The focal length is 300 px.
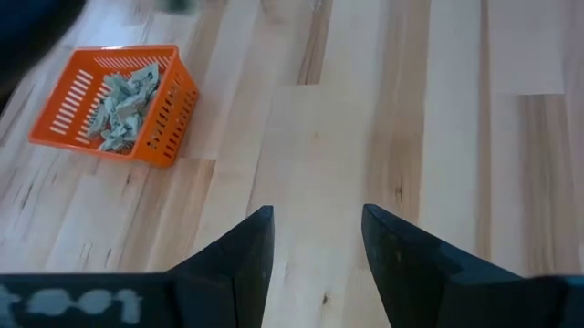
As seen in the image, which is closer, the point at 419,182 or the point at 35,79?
the point at 419,182

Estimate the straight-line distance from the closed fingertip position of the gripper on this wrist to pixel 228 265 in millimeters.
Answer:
53

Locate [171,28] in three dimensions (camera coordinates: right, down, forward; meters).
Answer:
(-0.156, -0.176, 0.373)

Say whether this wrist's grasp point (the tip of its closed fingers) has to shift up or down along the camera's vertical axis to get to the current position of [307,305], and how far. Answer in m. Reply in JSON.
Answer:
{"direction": "down", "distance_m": 0.080}

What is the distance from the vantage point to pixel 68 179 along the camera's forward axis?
0.339 meters

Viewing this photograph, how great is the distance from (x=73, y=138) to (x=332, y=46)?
295mm

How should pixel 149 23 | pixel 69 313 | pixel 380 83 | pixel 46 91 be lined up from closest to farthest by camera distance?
pixel 69 313
pixel 380 83
pixel 149 23
pixel 46 91

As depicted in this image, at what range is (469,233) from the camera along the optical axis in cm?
19.2

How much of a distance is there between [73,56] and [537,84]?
43.2 cm

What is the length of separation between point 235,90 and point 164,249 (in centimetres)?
16.6

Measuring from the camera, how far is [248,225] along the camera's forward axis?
8.6cm

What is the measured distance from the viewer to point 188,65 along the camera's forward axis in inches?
13.31

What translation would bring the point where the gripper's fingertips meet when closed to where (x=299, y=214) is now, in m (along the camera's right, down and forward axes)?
(-0.006, 0.019, 0.125)

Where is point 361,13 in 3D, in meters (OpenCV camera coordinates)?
(0.065, -0.148, 0.283)

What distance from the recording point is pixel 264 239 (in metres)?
0.082

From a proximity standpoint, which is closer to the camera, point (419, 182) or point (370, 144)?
point (419, 182)

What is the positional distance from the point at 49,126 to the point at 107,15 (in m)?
0.229

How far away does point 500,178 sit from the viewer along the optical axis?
197 mm

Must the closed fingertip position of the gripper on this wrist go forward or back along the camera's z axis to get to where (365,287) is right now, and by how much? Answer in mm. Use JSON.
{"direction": "forward", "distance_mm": 92}

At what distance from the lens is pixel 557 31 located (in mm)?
218

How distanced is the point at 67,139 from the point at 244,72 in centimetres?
20.6

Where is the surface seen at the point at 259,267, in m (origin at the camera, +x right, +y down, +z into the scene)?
(-0.009, 0.027, 0.079)

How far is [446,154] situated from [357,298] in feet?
0.396

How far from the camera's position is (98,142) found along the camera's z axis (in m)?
0.334

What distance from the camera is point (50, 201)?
336 millimetres

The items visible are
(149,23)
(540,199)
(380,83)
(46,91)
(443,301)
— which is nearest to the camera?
(443,301)

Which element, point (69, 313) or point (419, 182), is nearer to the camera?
point (69, 313)
